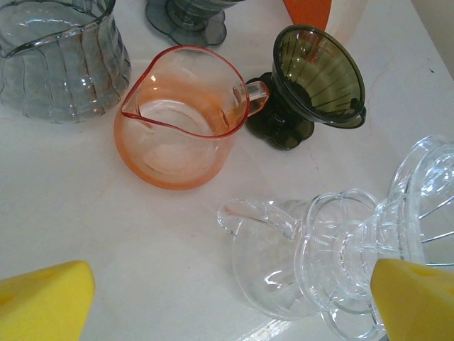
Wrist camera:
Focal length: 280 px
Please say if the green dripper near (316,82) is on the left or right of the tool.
right
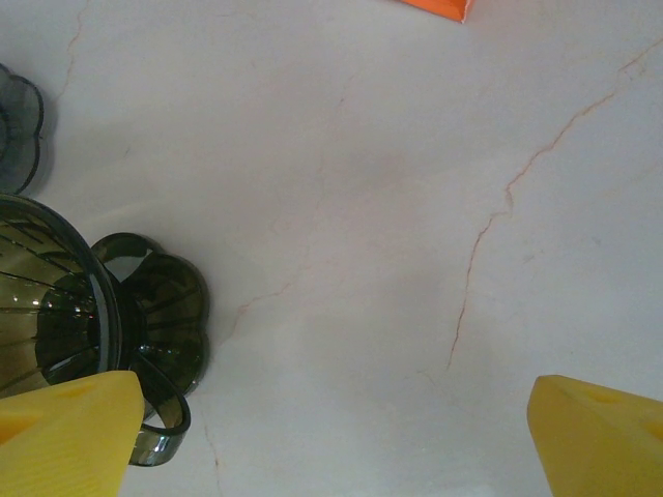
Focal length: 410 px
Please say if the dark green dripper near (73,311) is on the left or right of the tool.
left
